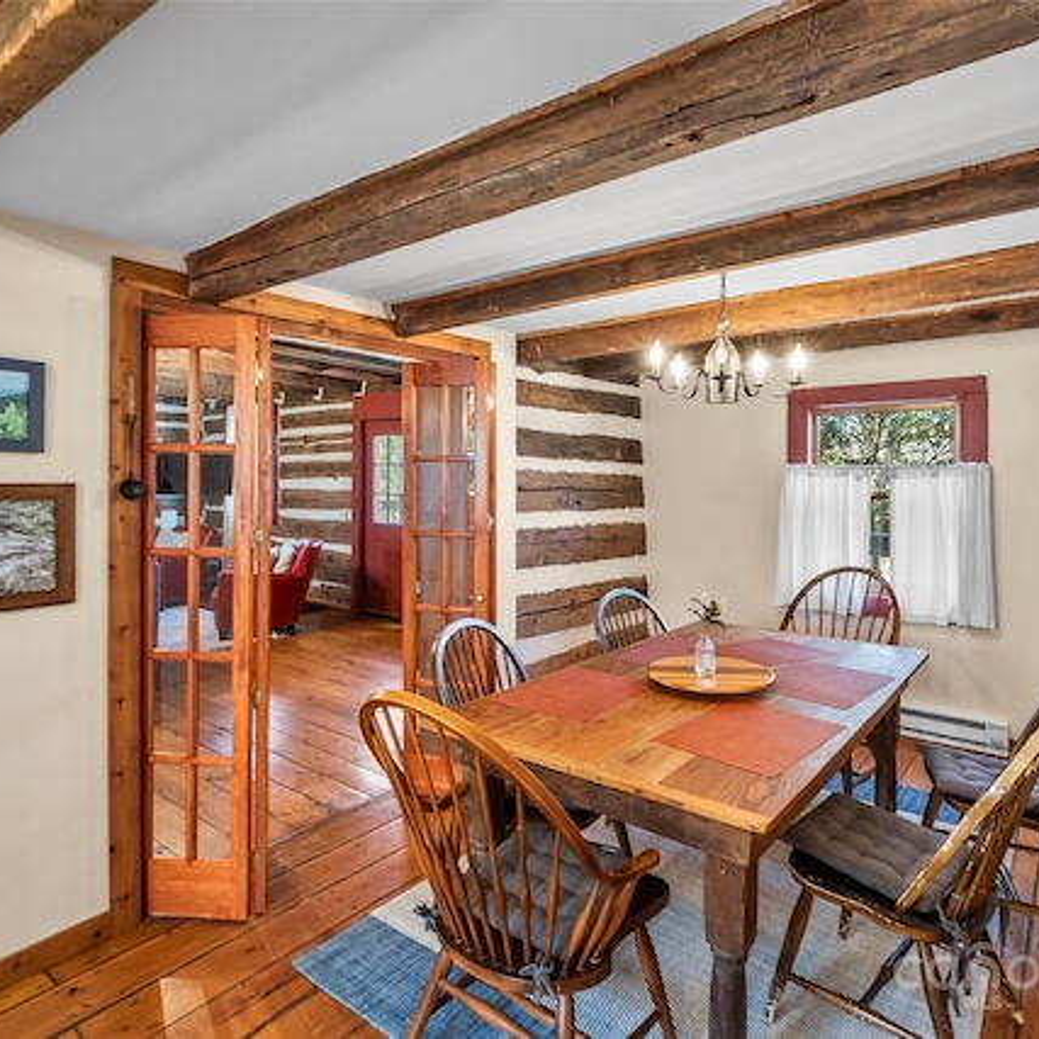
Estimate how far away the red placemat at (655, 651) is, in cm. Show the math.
Edge pixels: (618, 658), (695, 640)
Real span ≈ 31.0 cm
Apparent span = √((695 - 618)² + (658 - 640)²) = 79 px
Focal length ≈ 720 px
Distance from the camera = focal length · real span / apparent span = 720 · 31.0 / 79 = 282.5 cm
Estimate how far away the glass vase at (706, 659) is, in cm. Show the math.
Edge pixels: (705, 628), (705, 683)
Real span ≈ 18.1 cm
Apparent span = 683 - 628 = 55 px
Distance from the camera = focal length · real span / apparent span = 720 · 18.1 / 55 = 236.9 cm
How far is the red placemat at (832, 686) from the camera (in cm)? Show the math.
Edge pixels: (773, 667), (882, 688)
Real span ≈ 36.2 cm
Apparent span = √((882 - 773)² + (688 - 667)²) = 111 px
Distance from the camera = focal length · real span / apparent span = 720 · 36.2 / 111 = 234.8 cm
